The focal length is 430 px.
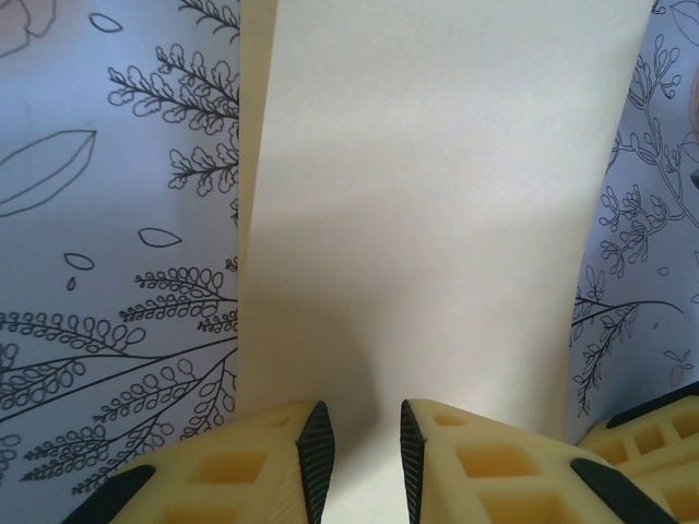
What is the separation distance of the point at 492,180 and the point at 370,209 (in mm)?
36

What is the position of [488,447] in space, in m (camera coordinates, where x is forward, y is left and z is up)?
(0.069, -0.022, -0.030)

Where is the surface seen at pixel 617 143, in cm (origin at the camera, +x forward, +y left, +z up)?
(13.5, -8.5, 3.8)

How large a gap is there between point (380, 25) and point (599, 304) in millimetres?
107

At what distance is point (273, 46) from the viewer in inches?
3.22

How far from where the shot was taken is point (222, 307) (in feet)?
0.272

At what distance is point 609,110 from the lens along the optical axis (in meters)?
0.130

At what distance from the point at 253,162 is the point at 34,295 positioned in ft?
0.143

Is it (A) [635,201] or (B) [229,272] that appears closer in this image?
(B) [229,272]

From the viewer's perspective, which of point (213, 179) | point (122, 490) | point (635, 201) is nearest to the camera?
point (122, 490)

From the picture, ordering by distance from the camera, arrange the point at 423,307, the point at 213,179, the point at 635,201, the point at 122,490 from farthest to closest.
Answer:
the point at 635,201
the point at 423,307
the point at 213,179
the point at 122,490

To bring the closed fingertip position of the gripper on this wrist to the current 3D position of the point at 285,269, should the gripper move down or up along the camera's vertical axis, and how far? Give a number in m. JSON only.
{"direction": "up", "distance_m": 0.033}

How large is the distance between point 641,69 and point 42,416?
0.605 feet

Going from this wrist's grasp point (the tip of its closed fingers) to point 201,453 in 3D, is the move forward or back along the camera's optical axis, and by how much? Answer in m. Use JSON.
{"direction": "back", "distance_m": 0.026}

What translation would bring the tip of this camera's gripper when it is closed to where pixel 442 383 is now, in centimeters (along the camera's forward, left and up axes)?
(1.4, -2.1, 0.4)

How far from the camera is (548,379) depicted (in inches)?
4.94

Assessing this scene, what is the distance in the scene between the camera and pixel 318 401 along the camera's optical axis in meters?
0.092

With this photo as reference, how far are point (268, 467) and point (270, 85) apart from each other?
6.8 centimetres

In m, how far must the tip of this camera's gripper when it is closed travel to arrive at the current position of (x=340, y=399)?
0.006

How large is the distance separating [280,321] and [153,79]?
1.99 inches

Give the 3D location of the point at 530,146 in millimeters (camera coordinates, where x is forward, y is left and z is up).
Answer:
(112, -47, 31)

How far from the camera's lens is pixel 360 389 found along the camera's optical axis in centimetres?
9.6

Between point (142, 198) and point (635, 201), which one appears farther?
point (635, 201)

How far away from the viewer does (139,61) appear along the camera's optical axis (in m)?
0.074

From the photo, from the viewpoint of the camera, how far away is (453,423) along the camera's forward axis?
3.05 inches

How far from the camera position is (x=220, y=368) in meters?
0.083
